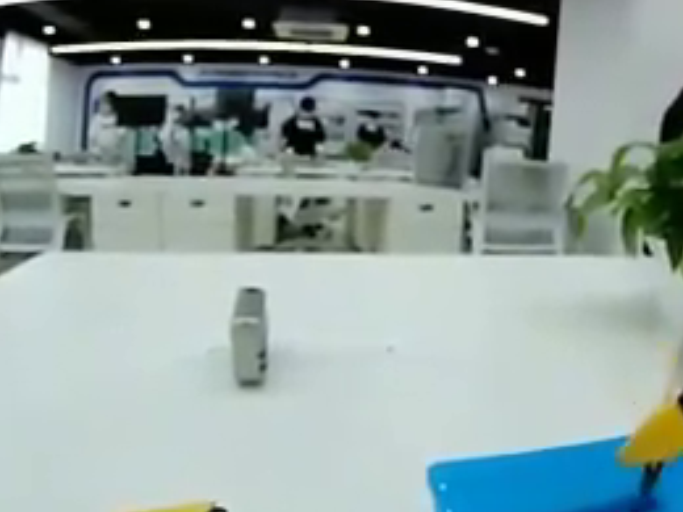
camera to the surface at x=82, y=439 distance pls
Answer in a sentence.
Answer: The distance between the lens and the surface at x=82, y=439 is 404 mm.
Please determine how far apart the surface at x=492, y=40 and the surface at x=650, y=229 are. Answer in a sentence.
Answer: Taking depth into account, the surface at x=492, y=40 and the surface at x=650, y=229 are 4709 mm apart.
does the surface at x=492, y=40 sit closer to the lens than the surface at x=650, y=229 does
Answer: Nope
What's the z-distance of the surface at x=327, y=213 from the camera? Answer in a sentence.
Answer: Along the camera's viewing axis, the surface at x=327, y=213 is 4834 mm out.
